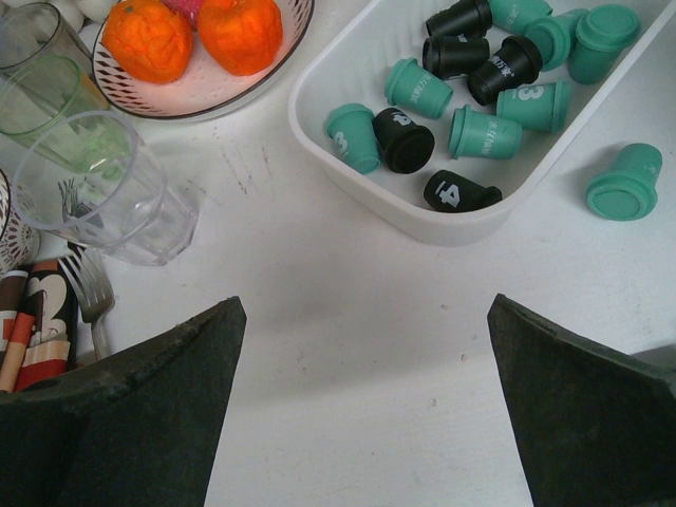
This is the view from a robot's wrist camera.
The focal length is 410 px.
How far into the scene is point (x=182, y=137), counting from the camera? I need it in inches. approx. 14.0 inches
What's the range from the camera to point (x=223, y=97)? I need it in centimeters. approx. 35.5 centimeters
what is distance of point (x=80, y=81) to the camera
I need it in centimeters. approx. 29.4 centimeters
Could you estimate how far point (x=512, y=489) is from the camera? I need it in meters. approx. 0.215 meters
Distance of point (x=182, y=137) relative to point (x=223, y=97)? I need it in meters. approx. 0.050 meters
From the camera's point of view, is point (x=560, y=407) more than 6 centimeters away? yes
